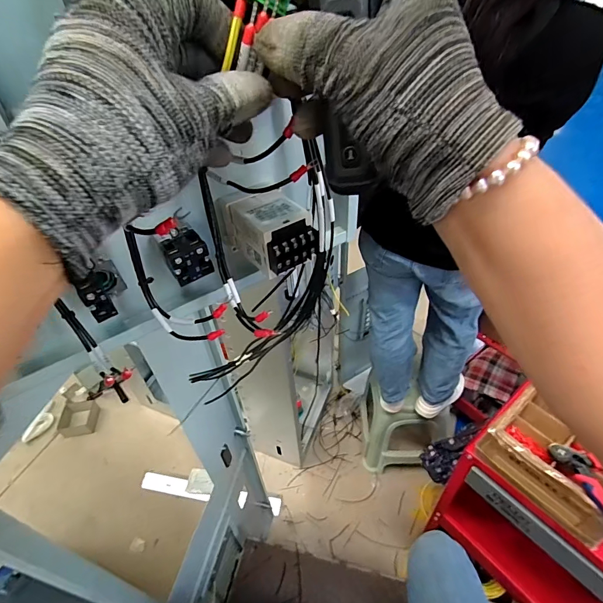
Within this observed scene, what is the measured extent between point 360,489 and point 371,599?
0.66m

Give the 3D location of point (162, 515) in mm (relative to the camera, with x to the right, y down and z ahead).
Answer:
(-595, 915, 1593)

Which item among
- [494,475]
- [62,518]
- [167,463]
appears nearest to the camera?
[494,475]

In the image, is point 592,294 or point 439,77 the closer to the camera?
point 439,77

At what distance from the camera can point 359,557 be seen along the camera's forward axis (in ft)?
4.82

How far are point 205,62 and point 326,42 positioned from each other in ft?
0.23

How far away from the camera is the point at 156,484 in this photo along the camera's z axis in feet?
5.54

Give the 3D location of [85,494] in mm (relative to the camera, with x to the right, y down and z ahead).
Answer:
(-940, 838, 1619)

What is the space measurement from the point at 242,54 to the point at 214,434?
2.954ft

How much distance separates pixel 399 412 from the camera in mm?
1430

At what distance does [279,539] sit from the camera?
1.50m

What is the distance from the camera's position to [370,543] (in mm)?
1501

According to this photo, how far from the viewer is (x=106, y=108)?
0.417ft

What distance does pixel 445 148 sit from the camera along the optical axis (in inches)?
5.99

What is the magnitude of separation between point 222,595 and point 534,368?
1.24 metres

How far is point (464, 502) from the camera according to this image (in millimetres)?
1062

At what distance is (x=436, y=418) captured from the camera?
144.9 centimetres

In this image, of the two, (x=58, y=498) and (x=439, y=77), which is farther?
(x=58, y=498)

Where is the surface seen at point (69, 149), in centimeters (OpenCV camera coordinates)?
(-7.7, -5.0, 12.3)

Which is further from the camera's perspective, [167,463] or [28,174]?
[167,463]

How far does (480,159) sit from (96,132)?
14.3cm

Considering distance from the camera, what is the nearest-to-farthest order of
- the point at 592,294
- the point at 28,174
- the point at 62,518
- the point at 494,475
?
the point at 28,174 → the point at 592,294 → the point at 494,475 → the point at 62,518

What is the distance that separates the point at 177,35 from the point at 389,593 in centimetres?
126.0
